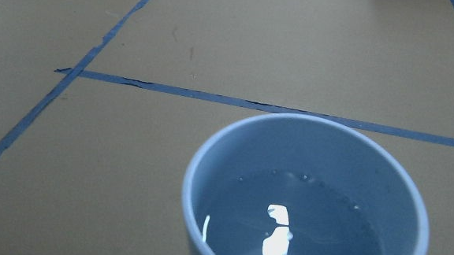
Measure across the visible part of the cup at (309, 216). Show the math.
Real size: about 8.0 cm
Edges: (184, 216), (426, 216)
Size in the image = 426 - 184 = 242 px
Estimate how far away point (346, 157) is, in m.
0.149
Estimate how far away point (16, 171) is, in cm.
24.8
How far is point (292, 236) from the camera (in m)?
0.184
